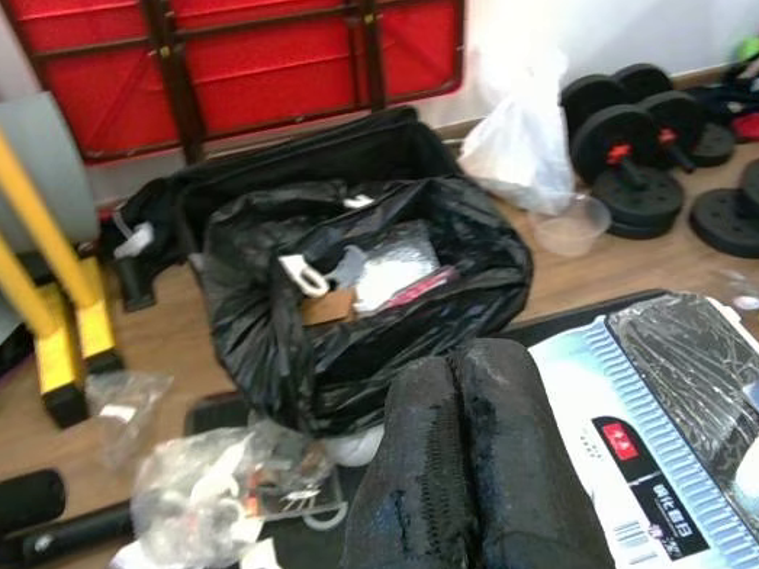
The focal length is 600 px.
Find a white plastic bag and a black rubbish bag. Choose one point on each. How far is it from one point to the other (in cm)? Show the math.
White plastic bag: at (513, 153), depth ≈ 131.9 cm
Black rubbish bag: at (319, 378), depth ≈ 83.8 cm
Difference in the image plane ≈ 54.3 cm
Depth difference = 131.9 - 83.8 = 48.1 cm
Straight-line distance = √(difference in the image plane² + depth difference²) = √(54.3² + 48.1²) = 72.5 cm
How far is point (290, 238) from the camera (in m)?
1.010
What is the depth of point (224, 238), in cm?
93.7
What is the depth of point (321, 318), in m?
0.931
